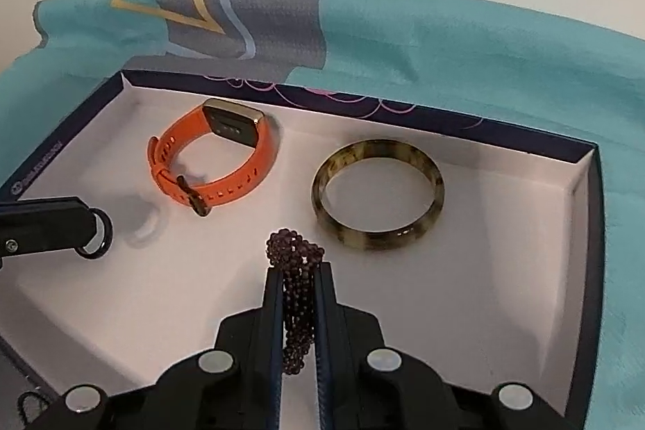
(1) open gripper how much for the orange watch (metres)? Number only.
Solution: 0.066
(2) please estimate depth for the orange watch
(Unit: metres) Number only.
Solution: 0.226
